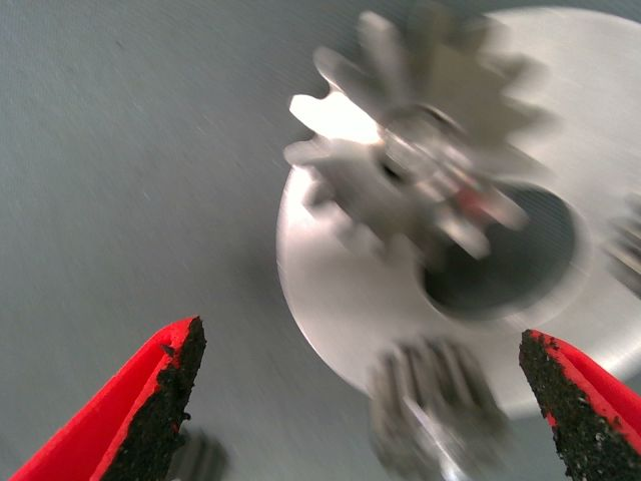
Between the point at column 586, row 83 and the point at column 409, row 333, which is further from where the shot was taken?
The point at column 409, row 333
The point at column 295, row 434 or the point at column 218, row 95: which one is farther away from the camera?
The point at column 295, row 434
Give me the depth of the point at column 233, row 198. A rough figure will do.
12 cm
